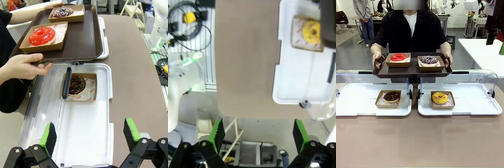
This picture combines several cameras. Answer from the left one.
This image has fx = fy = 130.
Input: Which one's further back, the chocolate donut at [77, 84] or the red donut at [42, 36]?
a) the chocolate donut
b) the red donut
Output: a)
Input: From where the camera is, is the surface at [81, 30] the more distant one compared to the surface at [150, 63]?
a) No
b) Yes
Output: a)
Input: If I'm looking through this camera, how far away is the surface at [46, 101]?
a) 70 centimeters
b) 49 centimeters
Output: b)
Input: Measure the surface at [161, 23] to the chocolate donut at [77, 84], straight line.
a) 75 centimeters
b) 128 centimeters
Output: a)
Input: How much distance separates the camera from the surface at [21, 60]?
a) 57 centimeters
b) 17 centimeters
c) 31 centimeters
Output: c)
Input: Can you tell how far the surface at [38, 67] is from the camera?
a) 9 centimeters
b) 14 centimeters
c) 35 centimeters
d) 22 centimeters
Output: c)
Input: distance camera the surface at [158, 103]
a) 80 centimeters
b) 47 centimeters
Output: b)
